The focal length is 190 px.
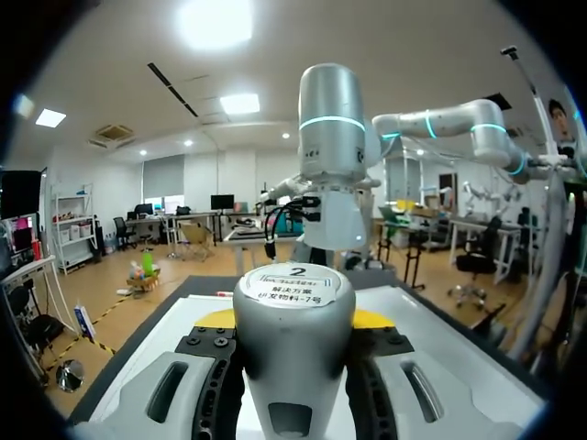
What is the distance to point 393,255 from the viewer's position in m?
3.17

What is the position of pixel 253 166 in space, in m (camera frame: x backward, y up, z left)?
(-4.767, 1.572, 1.159)

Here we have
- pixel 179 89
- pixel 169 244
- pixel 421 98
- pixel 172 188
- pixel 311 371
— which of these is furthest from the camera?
pixel 172 188

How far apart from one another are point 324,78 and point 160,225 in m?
5.39

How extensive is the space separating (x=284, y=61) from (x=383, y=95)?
5.204 feet

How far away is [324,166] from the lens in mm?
236

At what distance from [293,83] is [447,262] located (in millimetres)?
3761

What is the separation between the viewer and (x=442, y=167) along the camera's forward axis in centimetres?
428.8

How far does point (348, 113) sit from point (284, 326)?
0.854 feet

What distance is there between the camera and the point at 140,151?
3.51 meters

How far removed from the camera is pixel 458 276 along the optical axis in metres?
2.04

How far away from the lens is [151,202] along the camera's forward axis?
14.469 ft

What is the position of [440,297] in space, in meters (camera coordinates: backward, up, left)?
(-1.634, -0.785, -1.584)

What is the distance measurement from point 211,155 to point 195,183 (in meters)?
0.87

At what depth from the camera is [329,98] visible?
0.22 metres

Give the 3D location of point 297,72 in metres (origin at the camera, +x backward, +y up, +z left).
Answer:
(-1.883, 1.948, 0.011)

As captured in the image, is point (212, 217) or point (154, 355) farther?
point (212, 217)

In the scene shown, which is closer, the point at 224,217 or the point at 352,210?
the point at 352,210

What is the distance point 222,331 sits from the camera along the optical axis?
2.93 inches

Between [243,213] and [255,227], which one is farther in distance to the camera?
[243,213]

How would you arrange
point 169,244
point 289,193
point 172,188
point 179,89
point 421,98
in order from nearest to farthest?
point 289,193 < point 179,89 < point 421,98 < point 169,244 < point 172,188

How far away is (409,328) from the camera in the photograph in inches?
11.62

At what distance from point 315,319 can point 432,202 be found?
4383 mm
